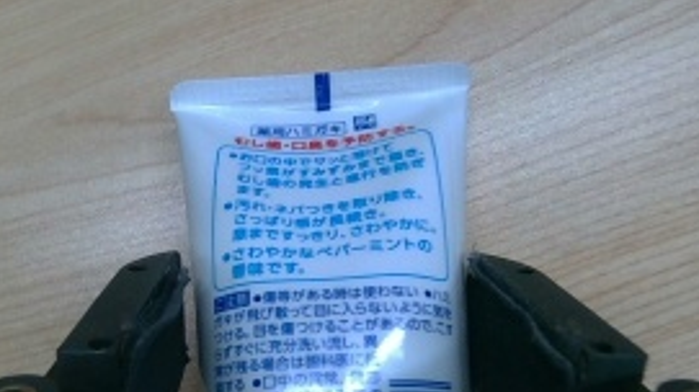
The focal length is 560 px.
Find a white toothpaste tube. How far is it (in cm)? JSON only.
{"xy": [326, 153], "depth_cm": 10.7}
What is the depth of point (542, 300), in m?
0.08
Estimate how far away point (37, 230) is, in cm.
12.6
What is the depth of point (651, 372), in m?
0.11
